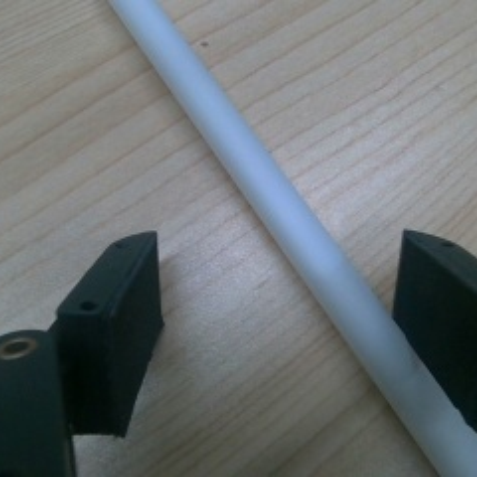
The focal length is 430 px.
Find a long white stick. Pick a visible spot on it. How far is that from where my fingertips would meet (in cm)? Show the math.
Where the fingertips would meet: at (271, 267), depth ≈ 11.4 cm
Long white stick: at (456, 450), depth ≈ 8.2 cm
Forward = object depth - fingertip depth = 8.2 - 11.4 = -3.2 cm
Right of the fingertips ≈ 3.3 cm
Down from the fingertips ≈ 3.3 cm
Straight-line distance = √(forward² + right² + down²) = √((-3.2)² + 3.3² + 3.3²) = 5.7 cm
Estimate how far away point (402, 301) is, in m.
0.090
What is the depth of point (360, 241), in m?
0.116
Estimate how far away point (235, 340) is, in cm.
10.8
